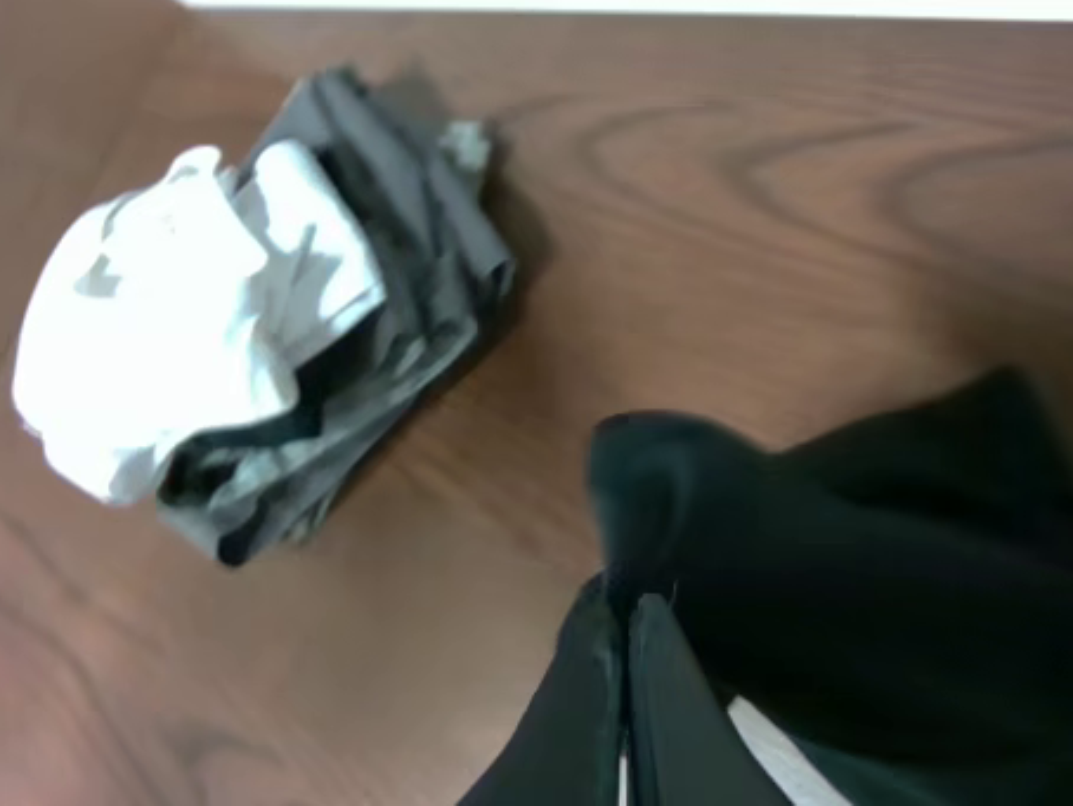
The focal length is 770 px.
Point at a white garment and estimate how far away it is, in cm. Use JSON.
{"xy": [206, 284], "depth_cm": 41.0}
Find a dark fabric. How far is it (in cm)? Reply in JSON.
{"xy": [904, 507], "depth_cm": 33.0}
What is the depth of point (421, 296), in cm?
45.7
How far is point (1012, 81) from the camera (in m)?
0.382
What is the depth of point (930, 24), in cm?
41.3
